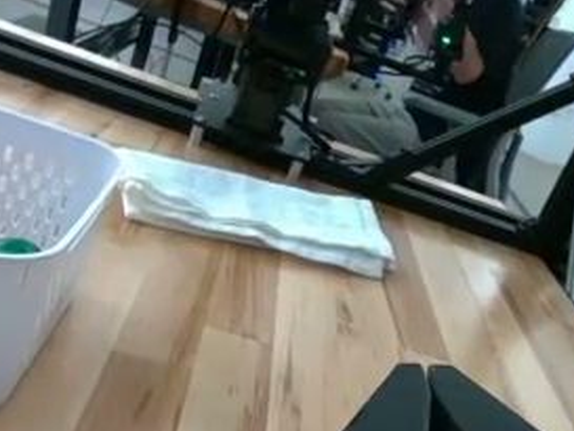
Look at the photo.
point x=139, y=322 distance from lens	16 in
excess range of point x=560, y=43 relative to point x=497, y=425	81 in
3D distance between point x=139, y=322 and point x=83, y=148	4 in
depth of point x=549, y=278	28 in
